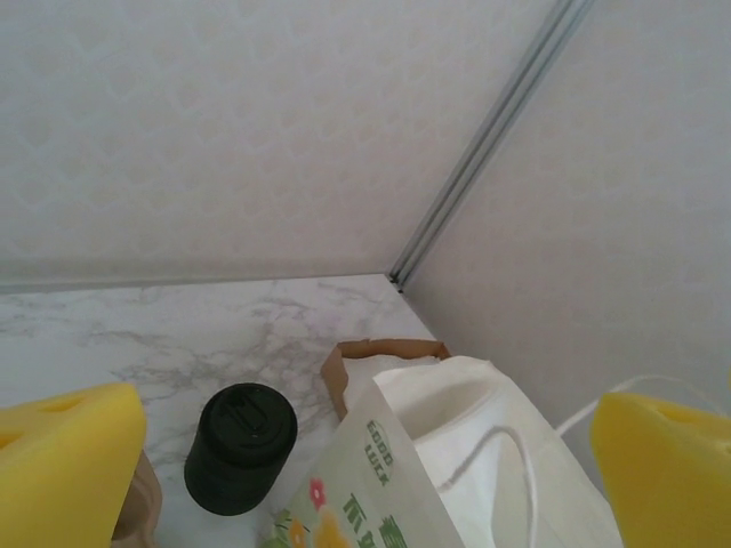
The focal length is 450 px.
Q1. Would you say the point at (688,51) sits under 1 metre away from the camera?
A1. yes

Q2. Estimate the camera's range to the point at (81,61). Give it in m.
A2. It's roughly 0.401 metres from the lens.

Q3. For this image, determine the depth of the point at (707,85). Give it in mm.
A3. Its depth is about 563 millimetres.

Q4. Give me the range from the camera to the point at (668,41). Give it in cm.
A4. 59.2 centimetres.

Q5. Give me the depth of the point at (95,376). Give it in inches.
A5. Somewhere near 18.5 inches.

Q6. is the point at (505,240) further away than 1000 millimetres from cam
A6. no

